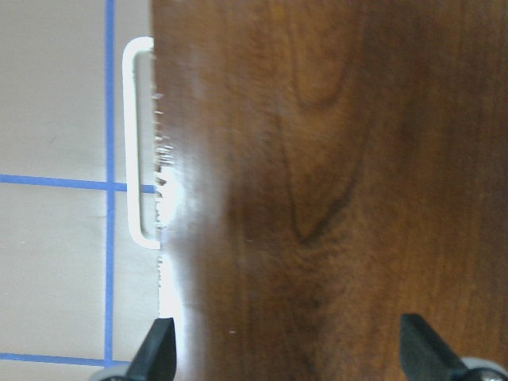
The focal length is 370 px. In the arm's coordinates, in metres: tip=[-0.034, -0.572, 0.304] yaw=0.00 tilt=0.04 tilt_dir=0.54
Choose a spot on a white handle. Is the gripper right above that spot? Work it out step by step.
White handle: at (132, 144)
Spot straight below the gripper: (274, 278)
Error right in the image ≈ -0.155 m
Error up in the image ≈ 0.093 m
Image right, in the arm's axes = (cos(yaw), sin(yaw)) = (cos(0.00), sin(0.00)) = (1.000, 0.000)
Image up, in the arm's axes = (-sin(yaw), cos(yaw)) = (0.000, 1.000)
Move = error right × image right + error up × image up = -0.155 × (1.000, 0.000) + 0.093 × (0.000, 1.000) = (-0.155, 0.093) m
Target = tip + move = (-0.034, -0.572) + (-0.155, 0.093) = (-0.189, -0.479) m
Distance to move = √((-0.155)² + 0.093²) = 0.181 m
Lined up (within 0.02 m)? 0.181 ≥ 0.02, so no
